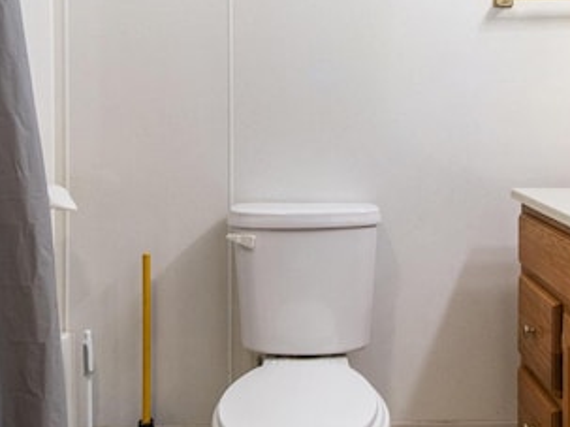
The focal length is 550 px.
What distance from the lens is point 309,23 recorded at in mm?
1632

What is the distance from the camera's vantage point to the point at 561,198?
1363 millimetres

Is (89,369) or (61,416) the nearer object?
(61,416)

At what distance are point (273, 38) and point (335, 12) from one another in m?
0.21

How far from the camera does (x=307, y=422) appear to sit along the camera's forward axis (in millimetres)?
1227

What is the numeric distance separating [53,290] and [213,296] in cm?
66

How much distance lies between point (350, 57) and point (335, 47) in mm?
55

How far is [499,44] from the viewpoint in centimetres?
161

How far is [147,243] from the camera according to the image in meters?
1.77

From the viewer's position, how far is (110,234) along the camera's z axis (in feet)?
5.80

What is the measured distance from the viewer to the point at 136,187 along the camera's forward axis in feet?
5.73

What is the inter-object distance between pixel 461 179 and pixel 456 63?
364 millimetres

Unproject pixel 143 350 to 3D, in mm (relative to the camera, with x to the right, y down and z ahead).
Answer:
(-416, 394, 1761)

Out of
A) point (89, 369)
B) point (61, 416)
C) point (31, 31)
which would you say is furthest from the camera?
point (89, 369)

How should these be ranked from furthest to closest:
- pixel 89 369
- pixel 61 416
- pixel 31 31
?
pixel 89 369 → pixel 31 31 → pixel 61 416

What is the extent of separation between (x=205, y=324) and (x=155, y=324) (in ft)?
0.51

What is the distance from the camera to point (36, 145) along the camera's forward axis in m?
1.12

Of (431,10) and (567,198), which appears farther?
(431,10)

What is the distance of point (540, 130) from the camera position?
1652mm

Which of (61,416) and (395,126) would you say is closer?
(61,416)

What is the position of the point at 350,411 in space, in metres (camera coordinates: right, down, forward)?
(0.15, 0.41, 1.26)

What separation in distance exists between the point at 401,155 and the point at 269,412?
835 millimetres

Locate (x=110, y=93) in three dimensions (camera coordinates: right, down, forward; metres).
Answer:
(-0.54, -0.38, 1.70)
